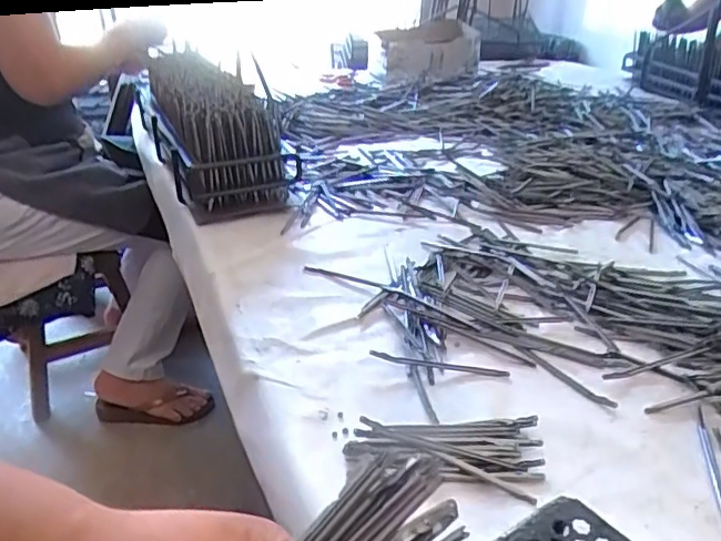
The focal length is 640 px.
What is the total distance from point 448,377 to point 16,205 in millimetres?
815

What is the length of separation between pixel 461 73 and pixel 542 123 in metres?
0.18

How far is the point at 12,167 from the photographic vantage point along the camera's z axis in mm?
1007

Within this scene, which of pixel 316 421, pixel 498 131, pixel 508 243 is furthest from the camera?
pixel 498 131

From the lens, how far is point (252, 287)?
67.6 cm

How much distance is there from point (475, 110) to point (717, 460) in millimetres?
882

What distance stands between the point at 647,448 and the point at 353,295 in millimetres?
316

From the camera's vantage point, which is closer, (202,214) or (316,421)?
(316,421)

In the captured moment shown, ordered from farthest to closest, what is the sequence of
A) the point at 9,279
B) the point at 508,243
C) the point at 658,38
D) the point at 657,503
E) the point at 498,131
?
the point at 658,38
the point at 498,131
the point at 9,279
the point at 508,243
the point at 657,503

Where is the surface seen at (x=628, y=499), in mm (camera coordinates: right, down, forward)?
(180, 154, 429)

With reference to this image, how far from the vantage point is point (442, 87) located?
1219 mm

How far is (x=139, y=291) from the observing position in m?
1.15

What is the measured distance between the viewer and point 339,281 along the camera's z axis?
0.70 meters

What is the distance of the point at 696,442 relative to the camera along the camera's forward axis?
471 millimetres

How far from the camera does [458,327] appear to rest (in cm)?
60.6

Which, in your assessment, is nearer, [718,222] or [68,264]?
[718,222]

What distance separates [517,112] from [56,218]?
0.85 meters

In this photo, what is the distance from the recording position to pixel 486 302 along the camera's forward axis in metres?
0.65

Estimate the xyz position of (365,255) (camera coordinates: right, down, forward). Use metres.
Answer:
(0.006, -0.017, 0.741)

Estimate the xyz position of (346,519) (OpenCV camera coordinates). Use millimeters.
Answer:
(-6, 99, 252)

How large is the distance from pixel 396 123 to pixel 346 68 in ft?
1.57

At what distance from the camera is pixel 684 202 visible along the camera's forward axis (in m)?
0.87

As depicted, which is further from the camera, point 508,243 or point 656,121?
point 656,121
